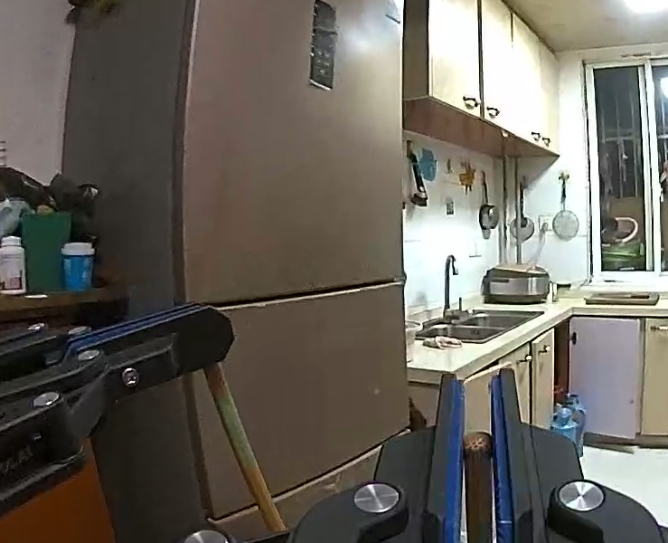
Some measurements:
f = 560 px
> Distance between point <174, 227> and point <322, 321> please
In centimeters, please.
Estimated: 33.5 centimeters.
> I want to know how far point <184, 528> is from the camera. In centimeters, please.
90.5 centimeters or so.
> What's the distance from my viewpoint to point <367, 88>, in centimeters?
Depth: 109.4 centimeters.
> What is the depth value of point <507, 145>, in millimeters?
2753 millimeters.
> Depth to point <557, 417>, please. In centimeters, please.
241.8 centimeters, roughly.
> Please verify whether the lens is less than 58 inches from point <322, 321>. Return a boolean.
true
